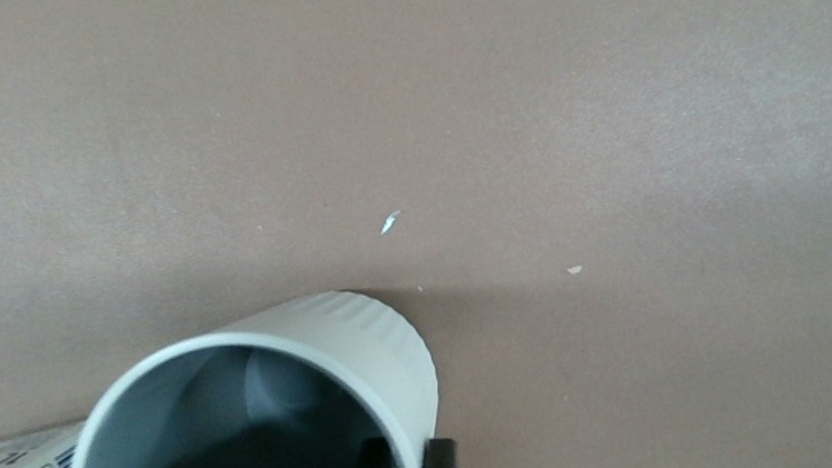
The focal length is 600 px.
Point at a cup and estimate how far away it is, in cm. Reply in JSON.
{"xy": [244, 422], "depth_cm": 20.7}
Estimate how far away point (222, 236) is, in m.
0.225
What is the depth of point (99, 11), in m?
0.221
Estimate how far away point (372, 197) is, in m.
0.220
